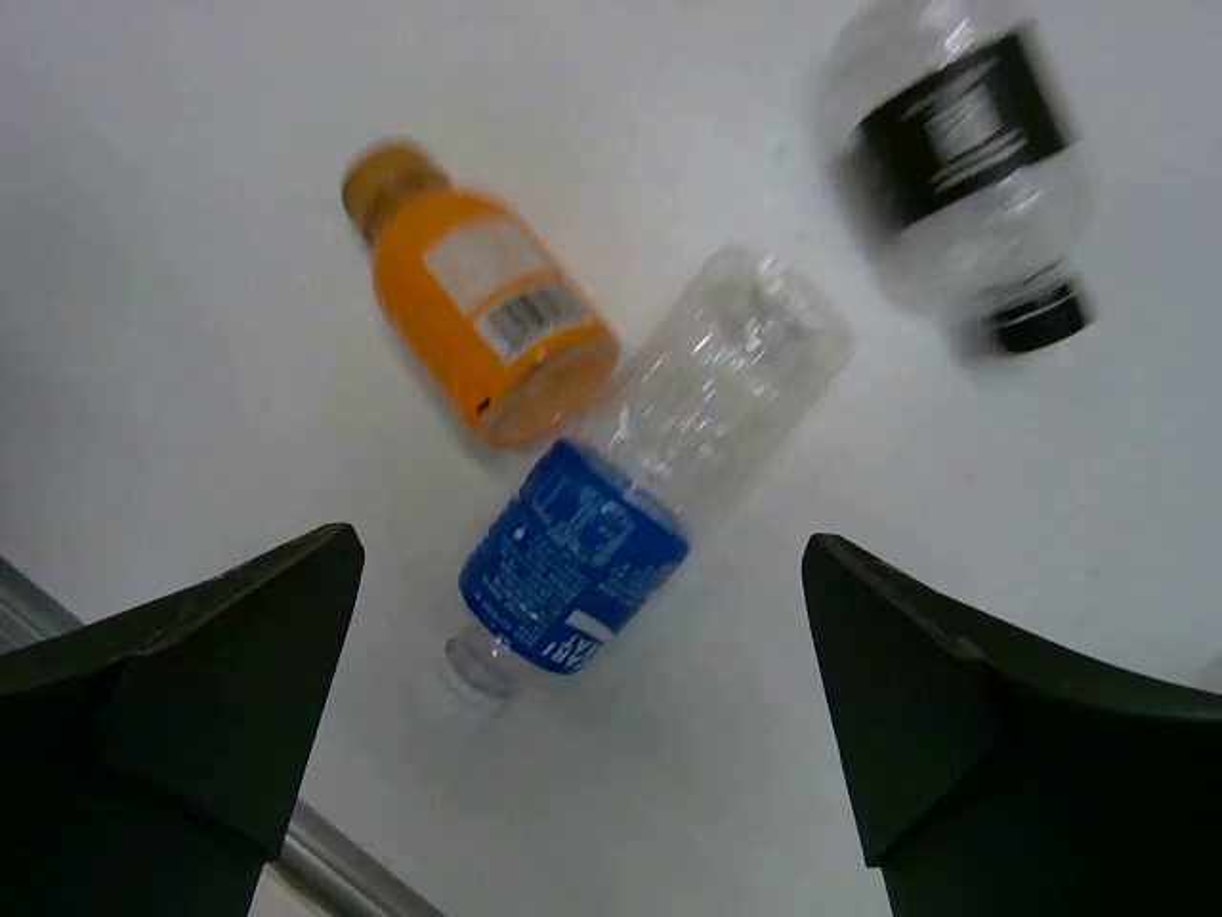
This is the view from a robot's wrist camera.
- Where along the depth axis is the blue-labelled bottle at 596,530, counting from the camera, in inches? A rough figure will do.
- 10 inches.
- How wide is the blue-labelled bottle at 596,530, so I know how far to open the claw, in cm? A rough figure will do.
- 7 centimeters.
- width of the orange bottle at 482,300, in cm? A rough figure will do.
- 6 centimeters.
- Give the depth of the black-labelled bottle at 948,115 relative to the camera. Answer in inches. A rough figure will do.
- 10 inches.
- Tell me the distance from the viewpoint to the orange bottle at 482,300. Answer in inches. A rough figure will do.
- 10 inches.
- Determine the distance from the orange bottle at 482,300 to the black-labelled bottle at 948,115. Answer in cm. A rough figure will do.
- 17 centimeters.
